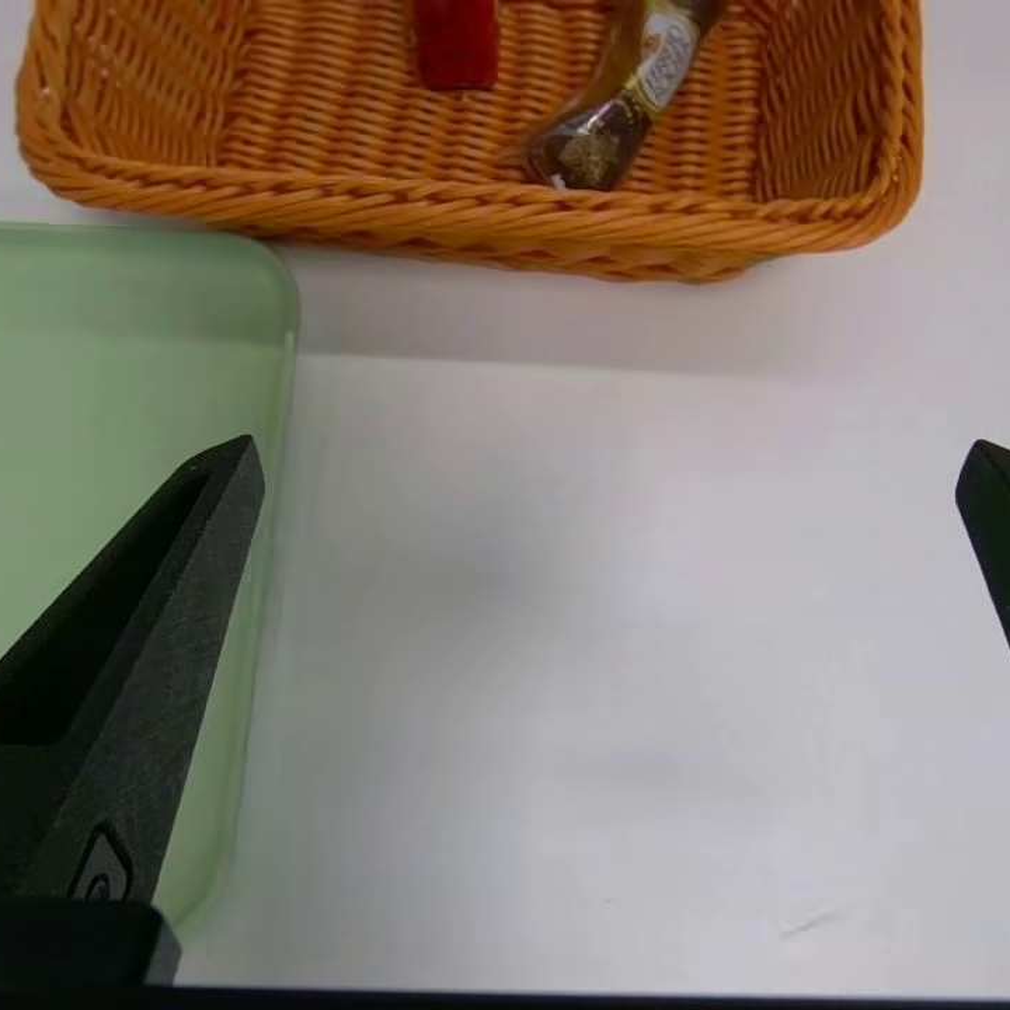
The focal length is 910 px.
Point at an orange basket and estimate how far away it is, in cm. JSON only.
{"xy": [236, 114], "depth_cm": 37.9}
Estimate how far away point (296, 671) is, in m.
0.329
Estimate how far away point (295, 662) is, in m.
0.330
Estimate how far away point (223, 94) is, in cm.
37.6
